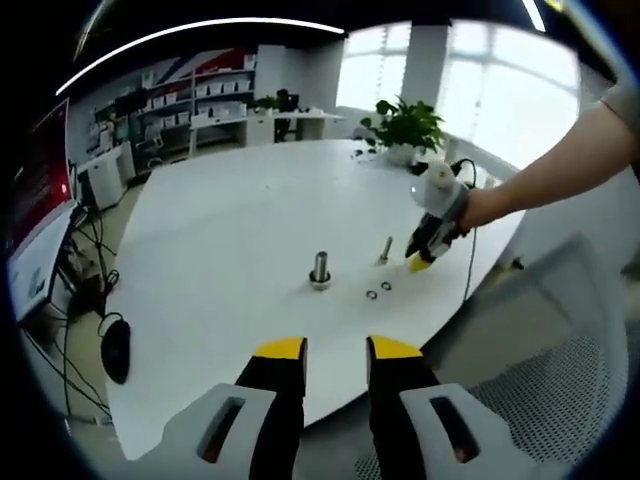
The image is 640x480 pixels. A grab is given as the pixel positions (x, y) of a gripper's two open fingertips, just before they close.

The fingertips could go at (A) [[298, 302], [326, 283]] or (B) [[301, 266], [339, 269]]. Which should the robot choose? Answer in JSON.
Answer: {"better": "B", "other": "misses"}

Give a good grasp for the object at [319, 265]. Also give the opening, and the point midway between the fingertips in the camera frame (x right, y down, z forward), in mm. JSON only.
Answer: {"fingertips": [[304, 270], [336, 269]], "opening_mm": 50, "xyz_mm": [-20, 40, 334]}

